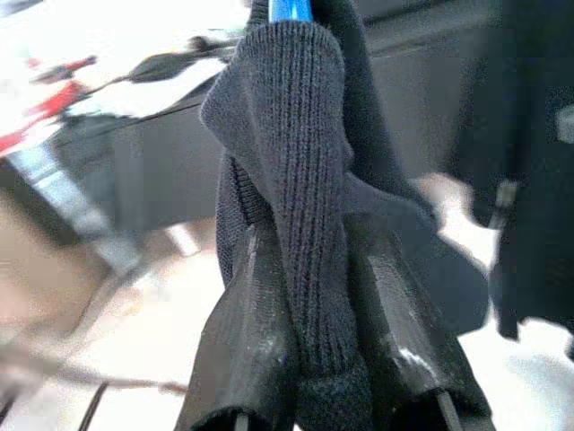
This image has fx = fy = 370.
depth reading for the black knitted garment @ <300, 179> ... 61 millimetres
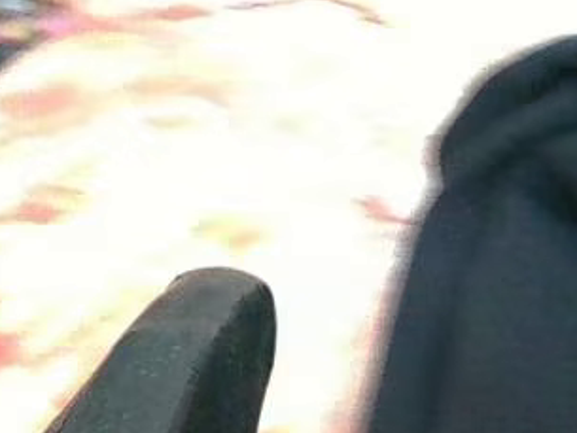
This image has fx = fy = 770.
depth reading for the point at <29, 350> ... 277 millimetres
